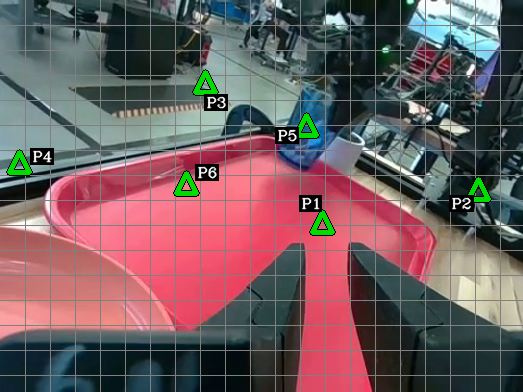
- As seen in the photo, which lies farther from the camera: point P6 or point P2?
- Point P2
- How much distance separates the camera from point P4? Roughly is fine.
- 6 ft
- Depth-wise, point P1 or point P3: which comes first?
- Point P1
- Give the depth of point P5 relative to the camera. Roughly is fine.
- 2 ft
